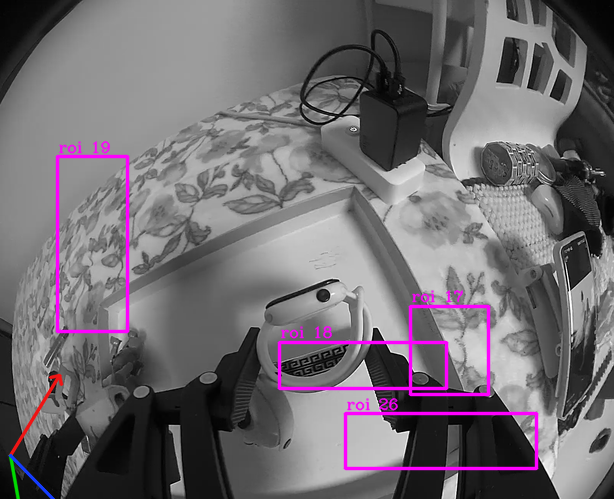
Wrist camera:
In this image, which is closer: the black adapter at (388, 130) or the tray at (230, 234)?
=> the black adapter
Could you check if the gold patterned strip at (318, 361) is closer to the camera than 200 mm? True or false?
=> true
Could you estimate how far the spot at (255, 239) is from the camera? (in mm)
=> approximately 201 mm
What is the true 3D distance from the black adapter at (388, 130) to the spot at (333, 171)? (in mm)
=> approximately 90 mm
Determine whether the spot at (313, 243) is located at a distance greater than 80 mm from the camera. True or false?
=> true
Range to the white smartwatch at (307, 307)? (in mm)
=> approximately 97 mm
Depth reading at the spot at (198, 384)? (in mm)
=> approximately 69 mm
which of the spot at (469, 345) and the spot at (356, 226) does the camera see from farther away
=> the spot at (356, 226)
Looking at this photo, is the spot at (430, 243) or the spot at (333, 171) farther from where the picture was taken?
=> the spot at (333, 171)
